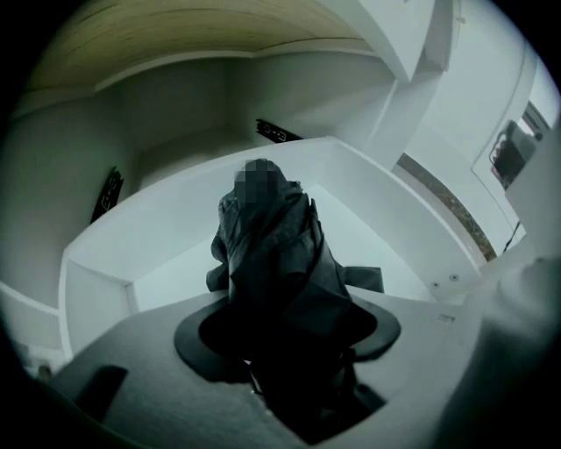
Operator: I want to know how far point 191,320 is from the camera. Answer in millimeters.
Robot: 55 mm
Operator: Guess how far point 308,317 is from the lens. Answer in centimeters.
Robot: 6.8 cm
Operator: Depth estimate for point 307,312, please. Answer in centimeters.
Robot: 6.8 cm
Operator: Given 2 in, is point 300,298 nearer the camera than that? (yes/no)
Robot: no
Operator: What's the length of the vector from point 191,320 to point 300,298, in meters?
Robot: 0.064 m
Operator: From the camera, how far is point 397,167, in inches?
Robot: 29.3 in
